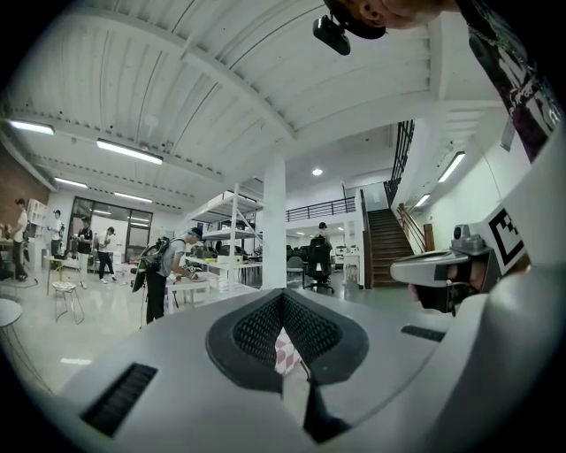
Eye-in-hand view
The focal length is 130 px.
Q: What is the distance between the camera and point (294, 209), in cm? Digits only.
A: 797.4
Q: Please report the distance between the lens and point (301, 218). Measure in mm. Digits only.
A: 7708
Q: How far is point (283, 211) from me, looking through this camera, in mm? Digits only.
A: 1872
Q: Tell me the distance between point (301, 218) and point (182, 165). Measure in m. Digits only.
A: 6.424
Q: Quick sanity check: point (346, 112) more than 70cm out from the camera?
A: yes
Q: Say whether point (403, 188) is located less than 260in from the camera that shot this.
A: yes
